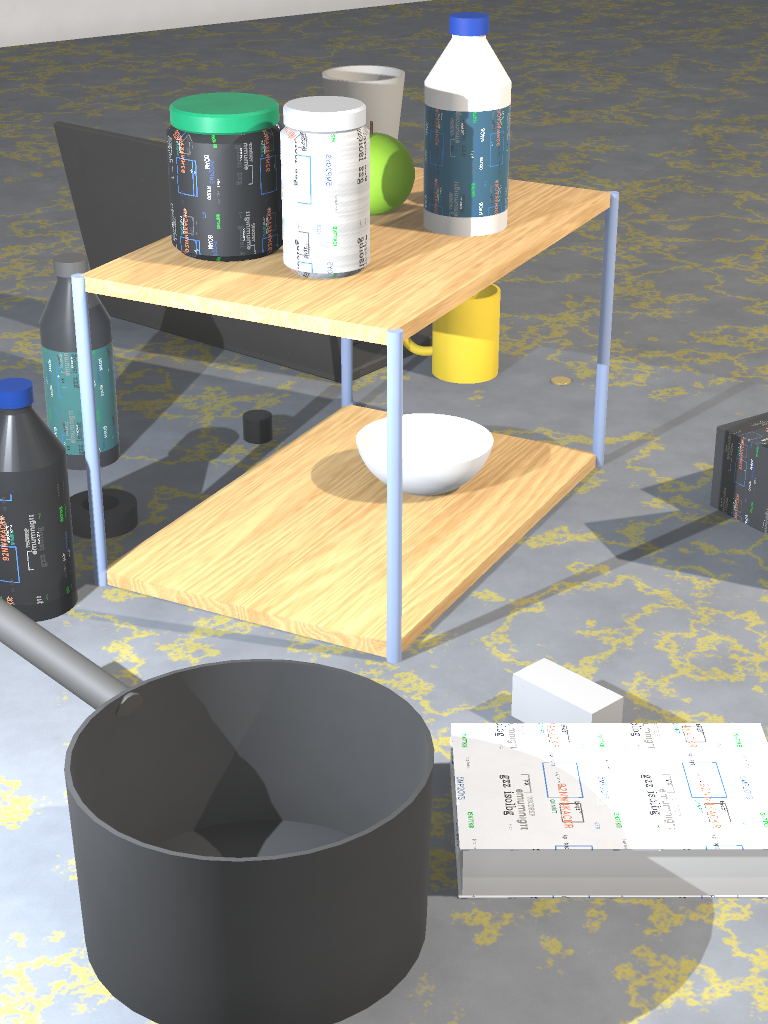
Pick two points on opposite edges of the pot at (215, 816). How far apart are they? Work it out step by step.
Real size ≈ 19.2 cm
Endpoints: (69, 810), (430, 826)
Size in the image = √((430 - 69)² + (826 - 810)²) = 361 px
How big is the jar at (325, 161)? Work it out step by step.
Real size ≈ 12.8 cm
Endpoints: (325, 96), (325, 278)
Size in the image = 278 - 96 = 182 px
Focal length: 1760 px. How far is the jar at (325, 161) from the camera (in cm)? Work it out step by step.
Distance from the camera = focal length × real size / size in the image = 1760 × 12.8 / 182 = 123.8 cm
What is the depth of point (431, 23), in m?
3.707
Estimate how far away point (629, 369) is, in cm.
182.1
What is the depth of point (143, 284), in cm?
126.1
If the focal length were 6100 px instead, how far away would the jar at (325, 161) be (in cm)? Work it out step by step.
Distance from the camera = focal length × real size / size in the image = 6100 × 12.8 / 182 = 429.0 cm
